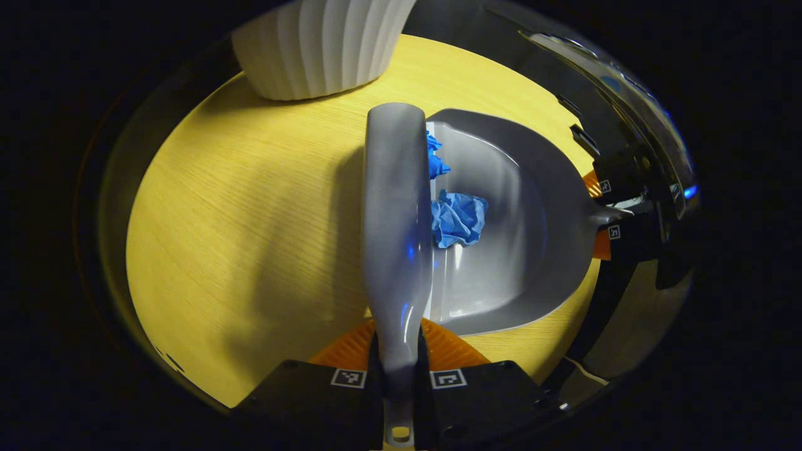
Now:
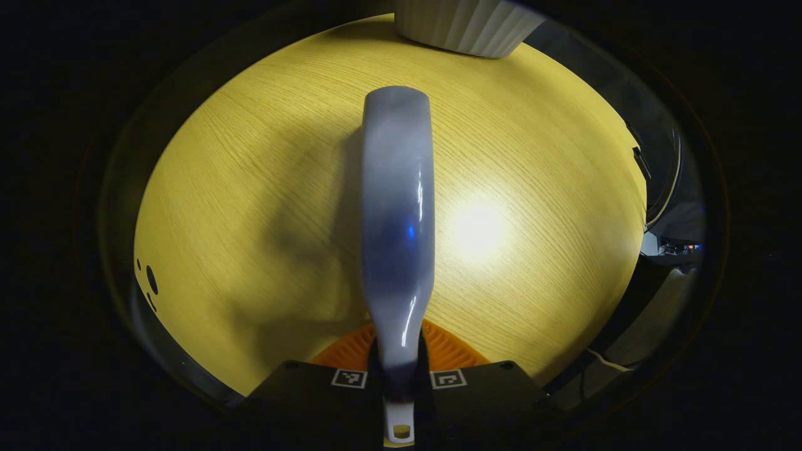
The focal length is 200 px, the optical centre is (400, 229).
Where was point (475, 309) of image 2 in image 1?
hidden
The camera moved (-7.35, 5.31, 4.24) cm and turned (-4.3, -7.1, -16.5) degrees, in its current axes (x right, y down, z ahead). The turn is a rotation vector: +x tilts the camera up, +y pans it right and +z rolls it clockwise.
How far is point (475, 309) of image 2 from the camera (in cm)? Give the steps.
Same point in image 1: hidden, so can't triangulate
Depth by eye ≈ 15.7 cm
